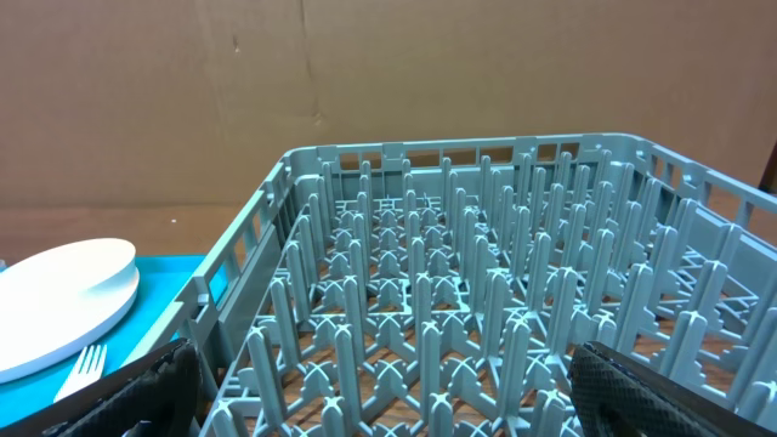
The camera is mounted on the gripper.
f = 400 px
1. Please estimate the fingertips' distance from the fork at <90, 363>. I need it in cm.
35.4
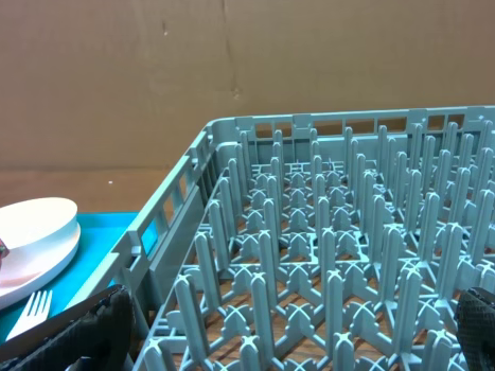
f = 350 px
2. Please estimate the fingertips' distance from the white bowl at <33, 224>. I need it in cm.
44.1
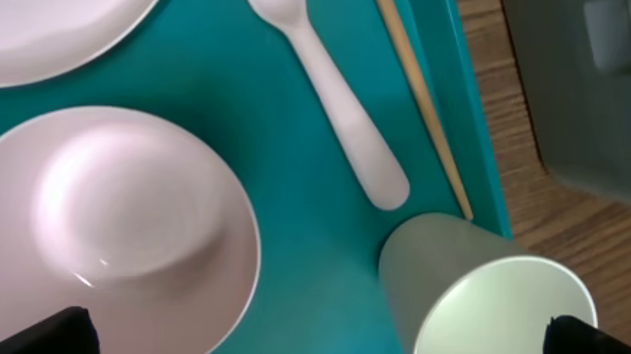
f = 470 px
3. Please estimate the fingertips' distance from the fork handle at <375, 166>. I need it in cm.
14.7
